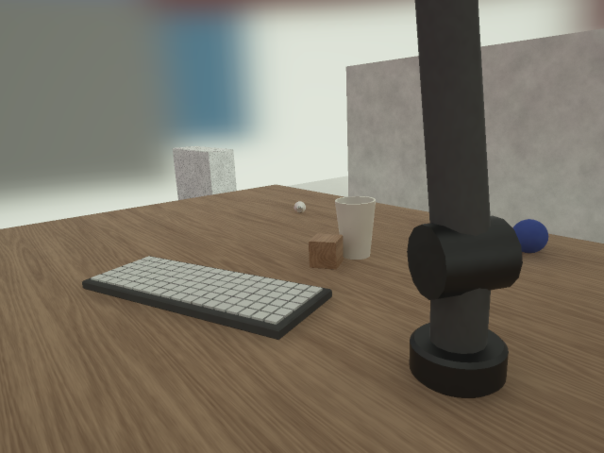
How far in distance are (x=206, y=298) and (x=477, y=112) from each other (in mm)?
393

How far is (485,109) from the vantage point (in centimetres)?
128.1

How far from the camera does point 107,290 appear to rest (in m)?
0.65

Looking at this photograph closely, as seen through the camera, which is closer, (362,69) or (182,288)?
(182,288)

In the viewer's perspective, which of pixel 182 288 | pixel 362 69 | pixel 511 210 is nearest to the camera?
pixel 182 288

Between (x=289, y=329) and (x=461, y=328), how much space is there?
8.00 inches

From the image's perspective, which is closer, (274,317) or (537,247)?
(274,317)

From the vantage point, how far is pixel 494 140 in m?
1.28

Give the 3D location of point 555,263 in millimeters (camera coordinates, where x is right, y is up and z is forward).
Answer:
(394, -58, 701)

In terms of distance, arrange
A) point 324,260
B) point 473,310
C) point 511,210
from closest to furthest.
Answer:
point 473,310 → point 324,260 → point 511,210

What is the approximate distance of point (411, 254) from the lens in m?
0.42

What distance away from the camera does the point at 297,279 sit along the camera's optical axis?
68.4 centimetres

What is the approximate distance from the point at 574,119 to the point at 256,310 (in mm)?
985

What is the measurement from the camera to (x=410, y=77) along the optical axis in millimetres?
1466

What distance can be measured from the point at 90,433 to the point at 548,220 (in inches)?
46.81

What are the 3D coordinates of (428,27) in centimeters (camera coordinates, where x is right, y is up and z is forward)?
(10.5, 16.4, 37.1)

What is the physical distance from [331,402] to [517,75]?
1.11 meters

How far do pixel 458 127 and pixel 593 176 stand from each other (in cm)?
93.2

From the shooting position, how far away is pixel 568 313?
0.54 m

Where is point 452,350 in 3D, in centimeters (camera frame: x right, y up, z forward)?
(13.4, -11.0, 40.1)

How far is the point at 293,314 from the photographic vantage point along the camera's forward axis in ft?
1.76

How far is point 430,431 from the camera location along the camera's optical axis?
0.35 meters
